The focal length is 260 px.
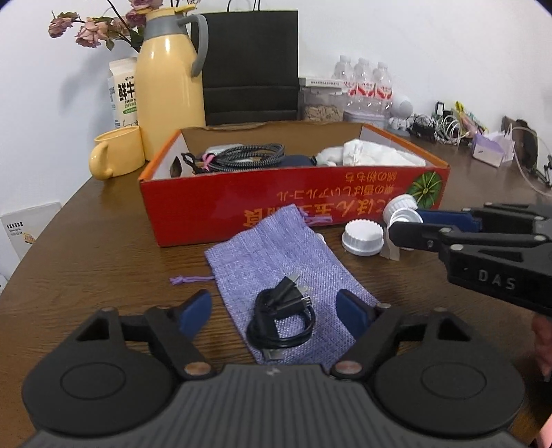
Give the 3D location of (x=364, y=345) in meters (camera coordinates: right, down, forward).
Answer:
(0.027, 0.035, 0.070)

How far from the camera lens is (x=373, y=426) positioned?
0.04m

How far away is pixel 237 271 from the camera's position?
202 mm

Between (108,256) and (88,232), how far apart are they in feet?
0.25

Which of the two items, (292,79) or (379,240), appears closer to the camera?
(379,240)

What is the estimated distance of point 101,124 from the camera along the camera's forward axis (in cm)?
59.6

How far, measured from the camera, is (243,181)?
21.0cm

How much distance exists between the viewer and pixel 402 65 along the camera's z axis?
64.4cm

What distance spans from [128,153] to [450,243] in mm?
488

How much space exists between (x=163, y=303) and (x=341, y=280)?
0.14 meters

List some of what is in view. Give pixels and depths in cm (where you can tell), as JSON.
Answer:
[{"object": "yellow thermos", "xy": [169, 76], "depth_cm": 37.5}, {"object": "coiled black cable", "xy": [281, 322]}, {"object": "purple drawstring pouch", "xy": [276, 262], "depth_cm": 20.9}, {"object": "box", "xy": [333, 198], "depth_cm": 23.7}]

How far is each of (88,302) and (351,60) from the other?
2.703ft

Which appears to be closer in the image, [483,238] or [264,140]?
[483,238]

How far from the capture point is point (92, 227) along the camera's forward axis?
0.27m

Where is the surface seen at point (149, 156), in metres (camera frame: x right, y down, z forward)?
(-0.248, -0.146, 0.454)

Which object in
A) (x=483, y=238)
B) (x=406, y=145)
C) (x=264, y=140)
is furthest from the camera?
(x=264, y=140)

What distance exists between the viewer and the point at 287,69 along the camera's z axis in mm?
525

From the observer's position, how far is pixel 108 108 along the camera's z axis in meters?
0.58
